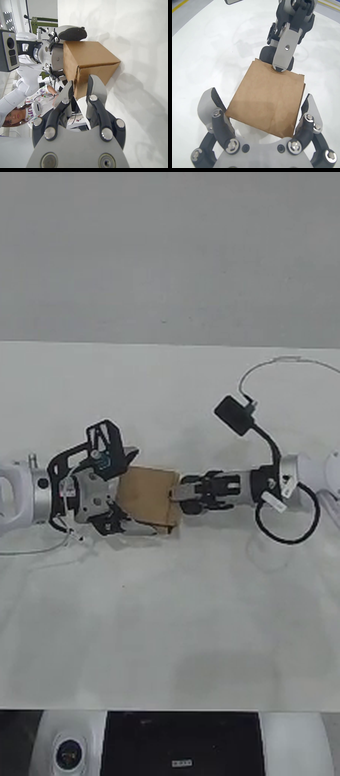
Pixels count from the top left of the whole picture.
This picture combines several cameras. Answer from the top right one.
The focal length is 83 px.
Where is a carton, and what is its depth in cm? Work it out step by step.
Position in the image: (269, 101)
Opposite edges: (238, 87), (299, 108)
Span in the image = sqrt((299 - 238)^2 + (108 - 87)^2) = 65 px
Actual span: about 8.0 cm
Distance from the camera = focal length * actual span / span in the image = 83 * 8.0 / 65 = 10.2 cm
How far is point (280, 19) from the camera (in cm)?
8.5
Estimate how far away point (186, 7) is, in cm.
121.0
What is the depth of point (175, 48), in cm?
19.4
